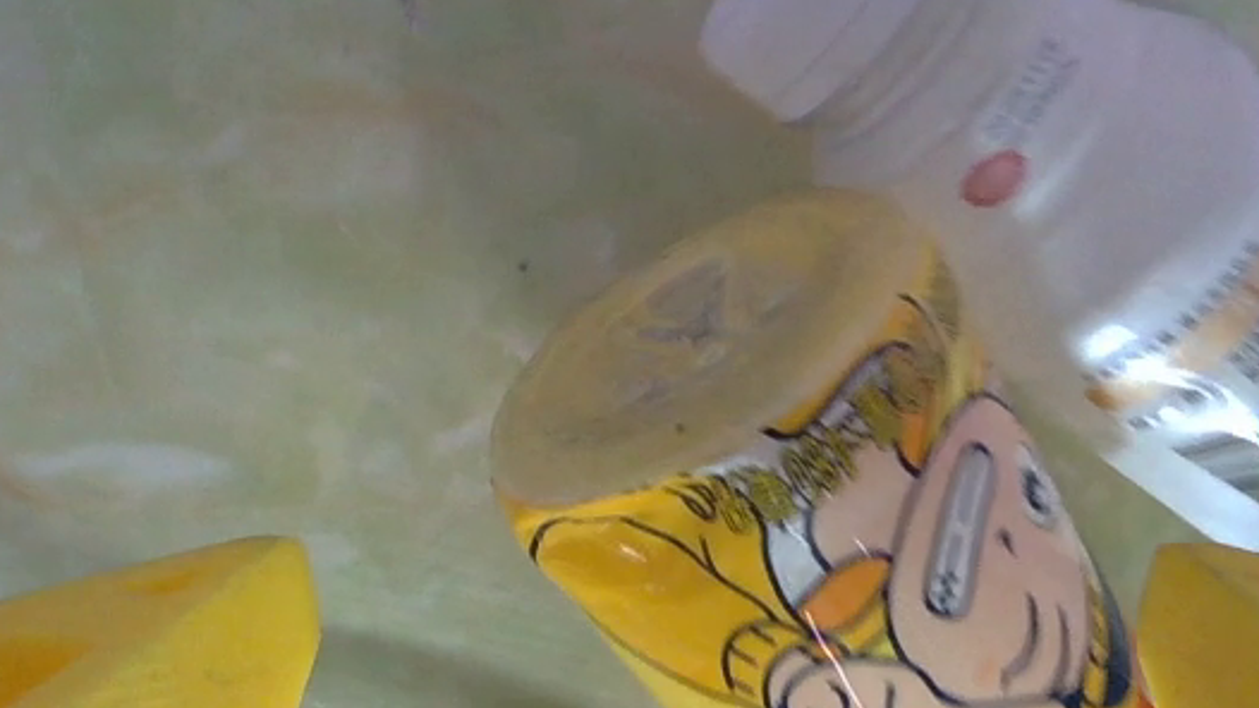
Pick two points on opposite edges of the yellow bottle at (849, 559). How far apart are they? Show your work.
True size ≈ 5.8 cm
Edges: (636, 669), (1040, 461)
Size in pixels = √((1040 − 636)² + (669 − 461)²) = 454 px
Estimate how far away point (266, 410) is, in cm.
15.5
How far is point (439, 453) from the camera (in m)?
0.164
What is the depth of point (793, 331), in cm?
10.7
